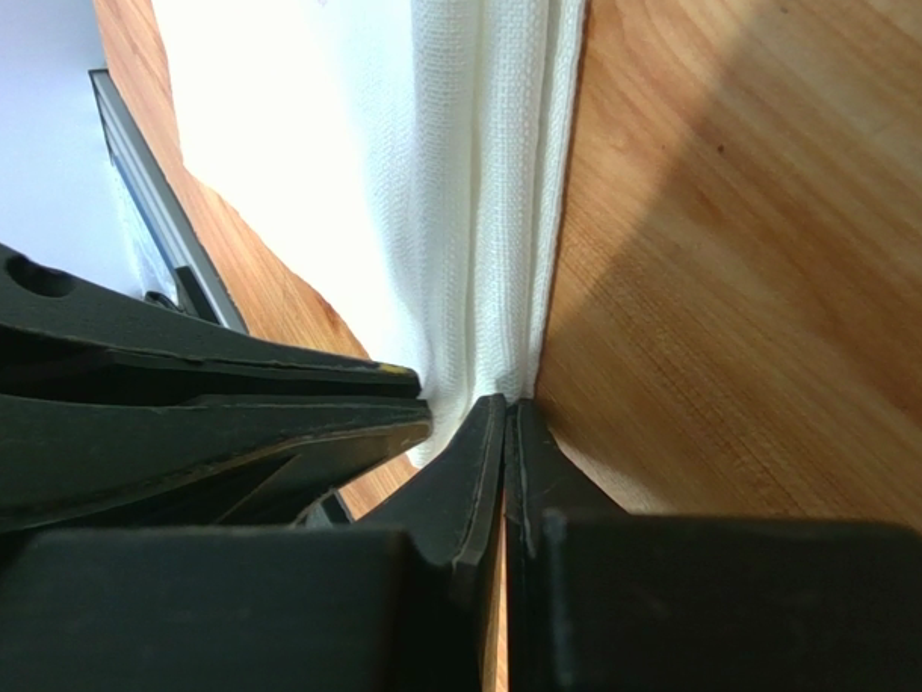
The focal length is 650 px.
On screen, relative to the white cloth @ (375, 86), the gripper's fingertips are lower.
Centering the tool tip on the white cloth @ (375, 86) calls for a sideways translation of 28 mm to the left.
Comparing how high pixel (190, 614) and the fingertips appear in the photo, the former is lower.
